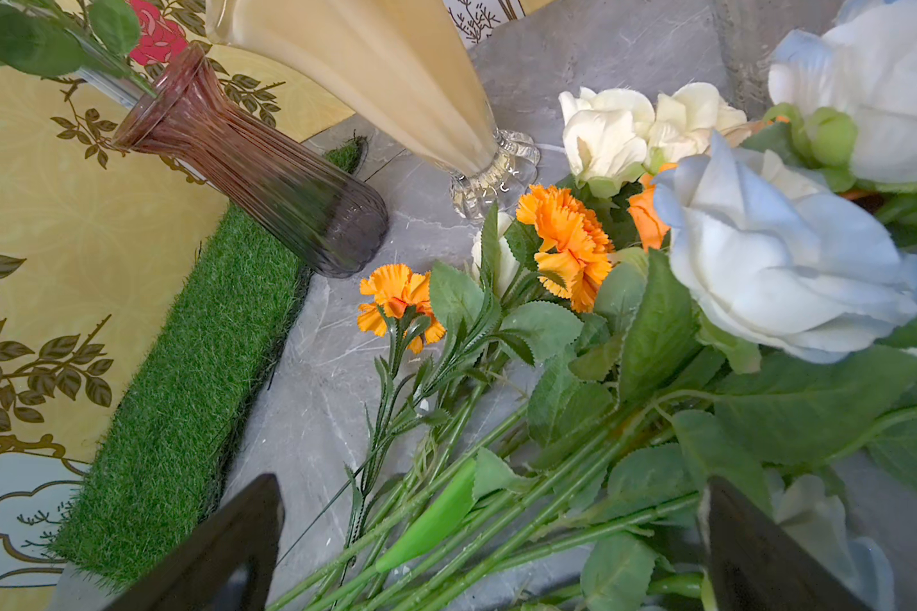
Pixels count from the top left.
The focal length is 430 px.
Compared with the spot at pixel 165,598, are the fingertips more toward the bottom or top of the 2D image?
top
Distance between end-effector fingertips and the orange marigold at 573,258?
16.6cm
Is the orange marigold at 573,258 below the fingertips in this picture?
no
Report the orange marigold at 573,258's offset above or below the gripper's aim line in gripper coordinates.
2.6cm down
